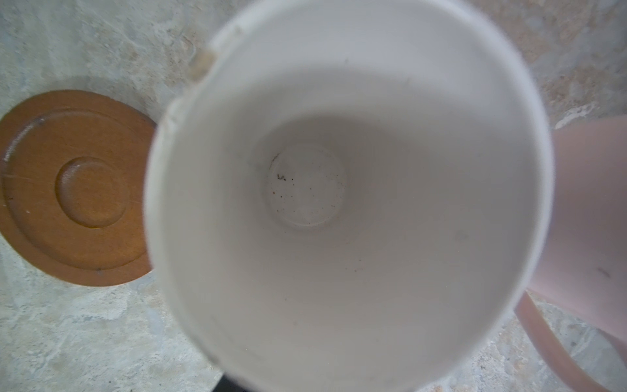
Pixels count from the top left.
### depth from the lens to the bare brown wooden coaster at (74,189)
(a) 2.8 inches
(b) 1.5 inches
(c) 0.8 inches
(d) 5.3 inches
(d)

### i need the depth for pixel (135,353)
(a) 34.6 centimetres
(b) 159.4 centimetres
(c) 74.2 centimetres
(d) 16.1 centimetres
(d)

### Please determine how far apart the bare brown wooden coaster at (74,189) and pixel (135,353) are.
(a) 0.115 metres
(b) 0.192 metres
(a)

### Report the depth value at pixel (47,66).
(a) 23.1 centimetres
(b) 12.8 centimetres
(b)

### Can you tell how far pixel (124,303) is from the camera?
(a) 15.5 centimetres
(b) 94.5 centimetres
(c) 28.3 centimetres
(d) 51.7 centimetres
(a)

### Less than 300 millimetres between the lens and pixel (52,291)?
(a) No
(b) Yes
(b)

